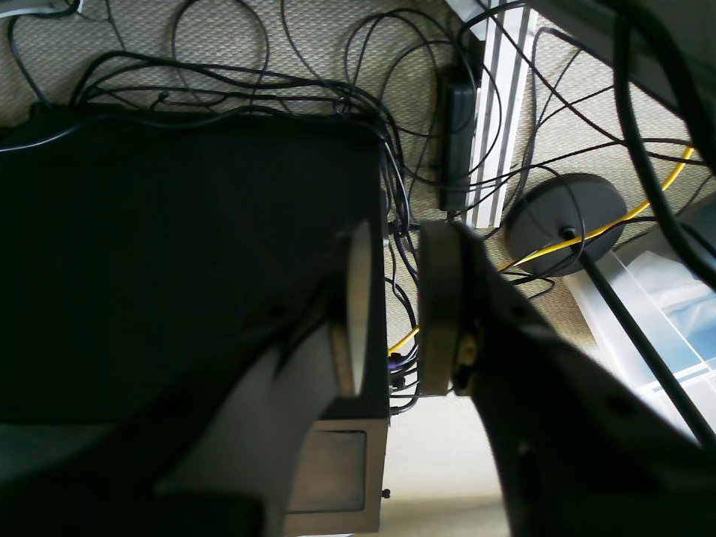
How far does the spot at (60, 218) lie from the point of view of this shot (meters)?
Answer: 0.421m
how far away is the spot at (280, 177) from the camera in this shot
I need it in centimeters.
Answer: 48.2cm
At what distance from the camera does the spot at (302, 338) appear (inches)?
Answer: 3.2in
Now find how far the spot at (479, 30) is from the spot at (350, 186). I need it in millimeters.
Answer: 258mm
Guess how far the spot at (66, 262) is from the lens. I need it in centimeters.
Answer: 37.9cm
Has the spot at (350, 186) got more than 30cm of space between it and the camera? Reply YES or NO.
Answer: YES
